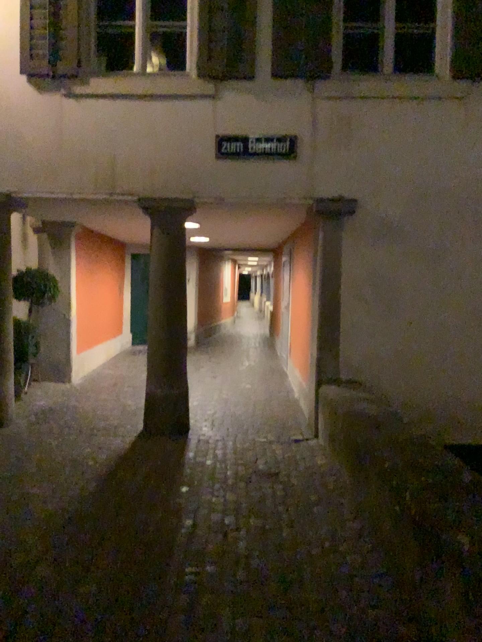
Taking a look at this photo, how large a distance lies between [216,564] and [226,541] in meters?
0.26

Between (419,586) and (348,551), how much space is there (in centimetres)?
66

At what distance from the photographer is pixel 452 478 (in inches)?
101

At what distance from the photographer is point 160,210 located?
4.94 m

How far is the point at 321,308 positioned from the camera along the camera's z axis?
4.98 meters

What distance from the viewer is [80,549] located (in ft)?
9.81

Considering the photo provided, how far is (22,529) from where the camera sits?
315cm

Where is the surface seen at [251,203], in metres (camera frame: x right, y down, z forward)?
(0.10, -1.04, 4.99)

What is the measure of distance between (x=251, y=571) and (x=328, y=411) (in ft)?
6.73

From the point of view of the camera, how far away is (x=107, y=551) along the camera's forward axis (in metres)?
2.96

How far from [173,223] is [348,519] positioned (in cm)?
298

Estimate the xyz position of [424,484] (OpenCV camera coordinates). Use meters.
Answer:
(0.91, 0.84, 2.61)

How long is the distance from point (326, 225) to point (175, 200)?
4.65 ft

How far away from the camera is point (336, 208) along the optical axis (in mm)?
4914

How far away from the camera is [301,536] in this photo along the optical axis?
3234mm

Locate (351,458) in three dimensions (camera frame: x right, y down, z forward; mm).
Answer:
(740, 964, 3520)

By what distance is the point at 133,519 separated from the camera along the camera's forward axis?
3365 millimetres
